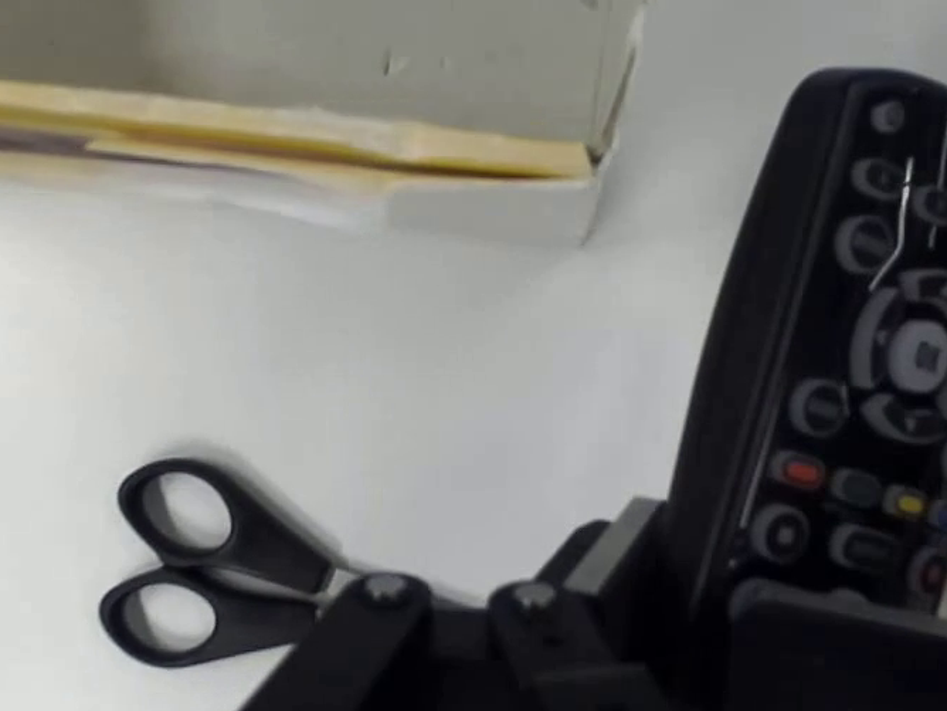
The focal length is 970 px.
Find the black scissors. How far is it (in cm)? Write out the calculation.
Location: (267, 554)
Edge pixels: (137, 658), (265, 499)
Size in the image = √((265 − 137)² + (658 − 499)²) = 204 px
Physical size ≈ 5.1 cm
Depth = focal length × physical size / size in the image = 970 × 5.1 / 204 = 24.2 cm
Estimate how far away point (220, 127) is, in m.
0.131
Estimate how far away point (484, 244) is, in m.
0.226
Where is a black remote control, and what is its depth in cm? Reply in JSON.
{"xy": [872, 301], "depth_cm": 15.1}
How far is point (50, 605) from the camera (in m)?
0.246
